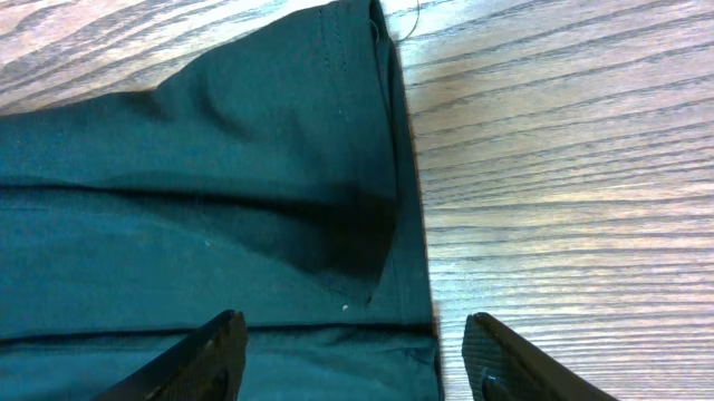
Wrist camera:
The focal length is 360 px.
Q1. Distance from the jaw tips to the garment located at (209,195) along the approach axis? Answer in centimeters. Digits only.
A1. 10.3

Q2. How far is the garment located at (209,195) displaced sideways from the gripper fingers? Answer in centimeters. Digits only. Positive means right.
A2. -7.7

